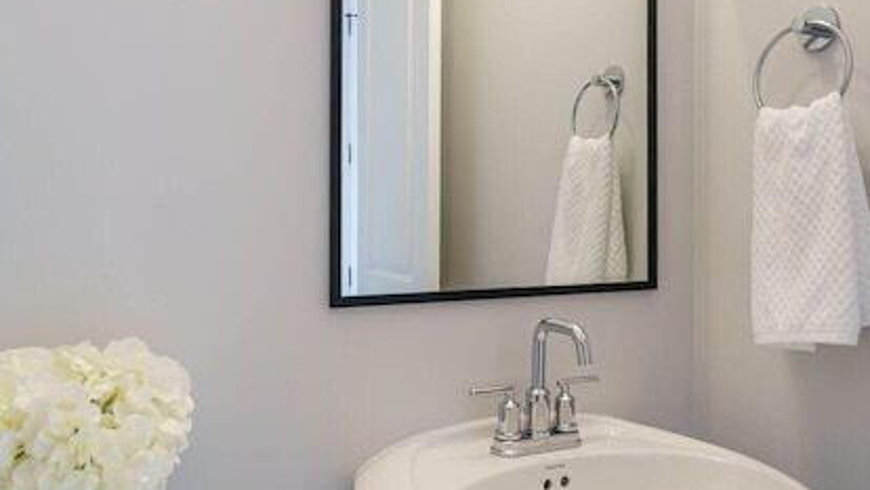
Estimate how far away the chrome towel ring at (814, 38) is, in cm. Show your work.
Opposite edges: (831, 7), (758, 111)
Real size ≈ 20.6 cm
Size in pixels = sqrt((831 - 758)^2 + (111 - 7)^2) = 127 px
Focal length ≈ 710 px
Distance = focal length * real size / size in pixels = 710 * 20.6 / 127 = 115.2 cm
